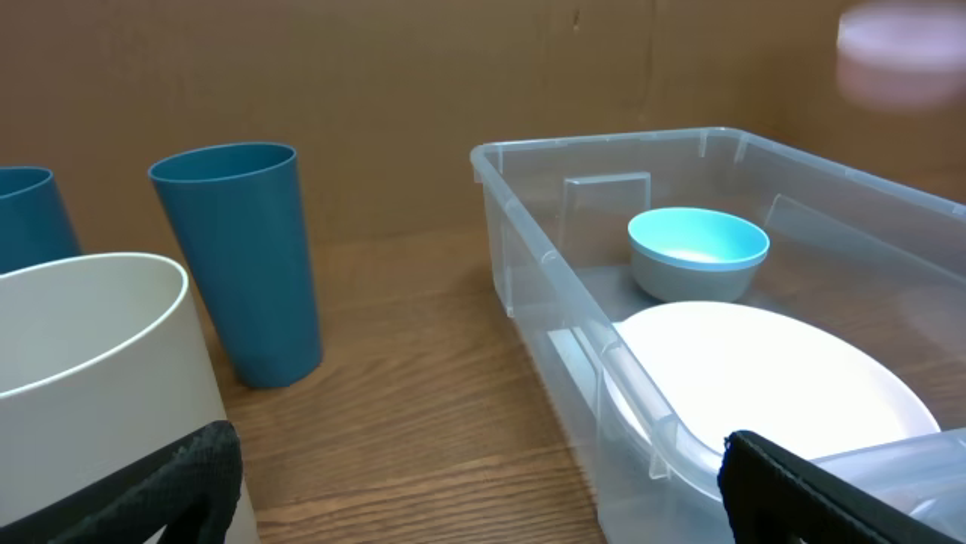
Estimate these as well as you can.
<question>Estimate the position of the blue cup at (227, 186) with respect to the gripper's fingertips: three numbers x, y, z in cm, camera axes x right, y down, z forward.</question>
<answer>(-15.3, -8.5, 19.5)</answer>
